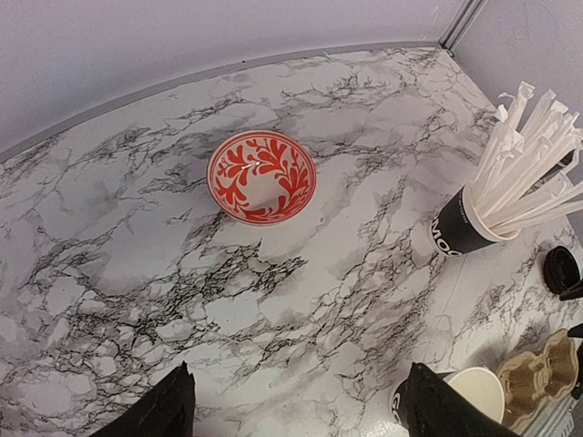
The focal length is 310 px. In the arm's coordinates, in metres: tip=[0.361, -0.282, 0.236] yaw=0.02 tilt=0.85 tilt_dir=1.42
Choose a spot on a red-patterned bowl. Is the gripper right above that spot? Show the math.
Red-patterned bowl: pixel (260, 172)
Where the gripper would land: (259, 360)
Offset right in the picture ≈ -0.007 m
Offset up in the picture ≈ 0.212 m
Picture right, in the arm's axes = (cos(yaw), sin(yaw)) = (cos(0.02), sin(0.02)) = (1.000, 0.020)
Picture up, in the arm's axes = (-sin(yaw), cos(yaw)) = (-0.020, 1.000)
Move = offset right · picture right + offset up · picture up = -0.007 · (1.000, 0.020) + 0.212 · (-0.020, 1.000) = (-0.011, 0.212) m
New position = tip + move = (0.361, -0.282) + (-0.011, 0.212) = (0.350, -0.070) m
Length of the move = √((-0.011)² + 0.212²) = 0.212 m
Lined up (within 0.02 m)? 0.212 ≥ 0.02, so no
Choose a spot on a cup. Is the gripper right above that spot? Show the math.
Cup: pixel (458, 232)
Where the gripper would land: (259, 360)
Offset right in the picture ≈ 0.221 m
Offset up in the picture ≈ 0.130 m
Picture right, in the arm's axes = (cos(yaw), sin(yaw)) = (cos(0.02), sin(0.02)) = (1.000, 0.020)
Picture up, in the arm's axes = (-sin(yaw), cos(yaw)) = (-0.020, 1.000)
Move = offset right · picture right + offset up · picture up = 0.221 · (1.000, 0.020) + 0.130 · (-0.020, 1.000) = (0.218, 0.134) m
New position = tip + move = (0.361, -0.282) + (0.218, 0.134) = (0.579, -0.148) m
Length of the move = √(0.218² + 0.134²) = 0.256 m
Lined up (within 0.02 m)? 0.256 ≥ 0.02, so no
